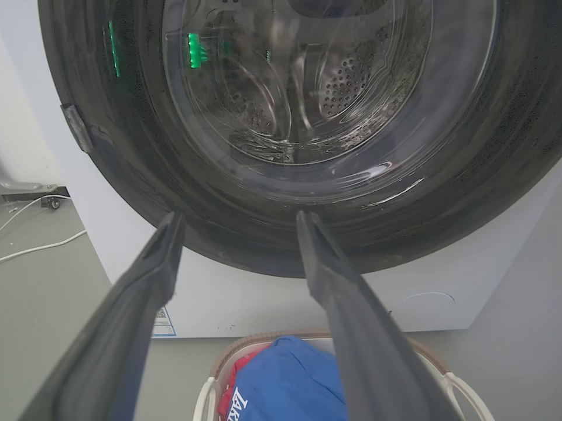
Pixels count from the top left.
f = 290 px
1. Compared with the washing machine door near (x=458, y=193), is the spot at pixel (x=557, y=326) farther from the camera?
Yes.
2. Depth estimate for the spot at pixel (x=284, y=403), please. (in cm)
Roughly 34.6 centimeters.
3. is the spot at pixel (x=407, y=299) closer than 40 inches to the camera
Yes.
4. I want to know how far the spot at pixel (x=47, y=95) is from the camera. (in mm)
Roughly 254 millimeters.
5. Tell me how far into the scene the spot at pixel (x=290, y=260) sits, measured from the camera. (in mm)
Roughly 365 millimeters.
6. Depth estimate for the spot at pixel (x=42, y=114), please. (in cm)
Roughly 26.6 centimeters.
